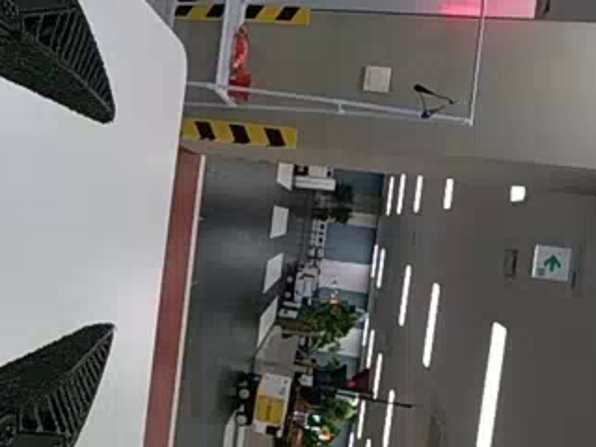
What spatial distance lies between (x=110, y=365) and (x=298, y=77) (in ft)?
6.042

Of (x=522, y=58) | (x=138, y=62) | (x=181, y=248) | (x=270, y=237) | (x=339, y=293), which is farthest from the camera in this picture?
(x=339, y=293)

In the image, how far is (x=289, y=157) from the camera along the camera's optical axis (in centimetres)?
247.3

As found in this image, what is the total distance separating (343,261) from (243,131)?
11.847m

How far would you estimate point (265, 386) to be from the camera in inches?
217.09

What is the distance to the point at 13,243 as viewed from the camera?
0.305 m

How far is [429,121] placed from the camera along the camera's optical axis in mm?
1957

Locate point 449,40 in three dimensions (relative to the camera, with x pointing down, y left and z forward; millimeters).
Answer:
(-887, -730, 1979)

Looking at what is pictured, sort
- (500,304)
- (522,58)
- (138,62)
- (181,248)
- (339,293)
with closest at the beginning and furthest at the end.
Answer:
(138,62)
(522,58)
(181,248)
(500,304)
(339,293)

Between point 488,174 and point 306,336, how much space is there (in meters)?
7.125

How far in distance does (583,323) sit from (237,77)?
103.53 inches

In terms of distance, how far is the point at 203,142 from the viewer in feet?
7.535

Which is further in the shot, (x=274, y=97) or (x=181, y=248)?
(x=181, y=248)

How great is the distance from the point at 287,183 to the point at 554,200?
5294 mm

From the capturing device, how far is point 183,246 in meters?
3.099

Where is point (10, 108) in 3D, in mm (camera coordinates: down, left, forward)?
(-86, 215, 286)

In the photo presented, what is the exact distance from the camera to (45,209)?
0.335 metres

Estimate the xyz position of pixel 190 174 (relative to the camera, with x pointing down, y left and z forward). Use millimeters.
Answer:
(-366, 797, 2954)

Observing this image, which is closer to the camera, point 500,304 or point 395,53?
point 395,53

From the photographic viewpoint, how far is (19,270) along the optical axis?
314mm

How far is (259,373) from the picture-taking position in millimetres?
6153

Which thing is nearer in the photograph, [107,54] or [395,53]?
[107,54]

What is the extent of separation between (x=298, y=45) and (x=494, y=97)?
981 millimetres
